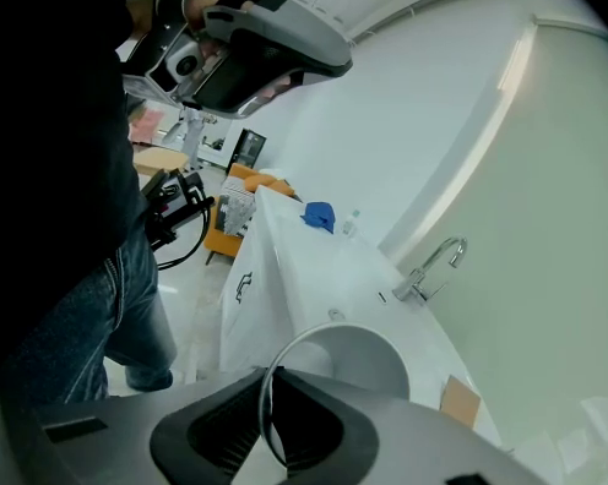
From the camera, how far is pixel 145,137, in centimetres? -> Maybe 263.9 centimetres.
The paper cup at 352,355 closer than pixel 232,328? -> yes
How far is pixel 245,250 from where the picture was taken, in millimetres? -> The depth is 772 millimetres.
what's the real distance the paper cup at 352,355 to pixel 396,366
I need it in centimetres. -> Close to 3.1 centimetres.
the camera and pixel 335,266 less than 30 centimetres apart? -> no
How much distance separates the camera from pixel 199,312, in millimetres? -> The depth is 913 millimetres.
